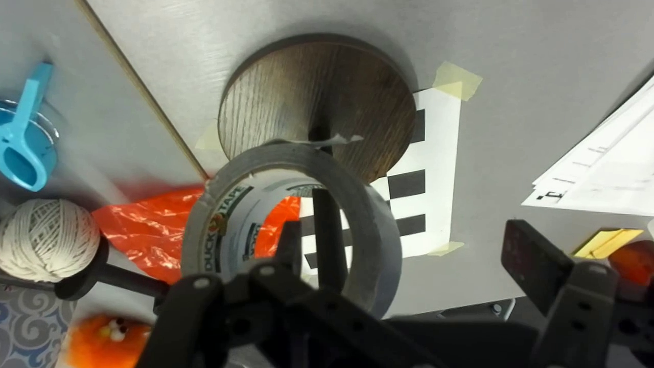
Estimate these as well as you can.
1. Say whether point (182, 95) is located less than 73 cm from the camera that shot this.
Yes.
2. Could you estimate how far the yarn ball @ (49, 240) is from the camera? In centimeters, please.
32.6 cm.
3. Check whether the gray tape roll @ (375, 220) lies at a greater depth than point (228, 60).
No.
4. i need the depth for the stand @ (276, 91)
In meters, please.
0.290 m.
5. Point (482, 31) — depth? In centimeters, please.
28.2 cm.
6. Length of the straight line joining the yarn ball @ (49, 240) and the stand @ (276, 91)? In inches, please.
9.4 in.
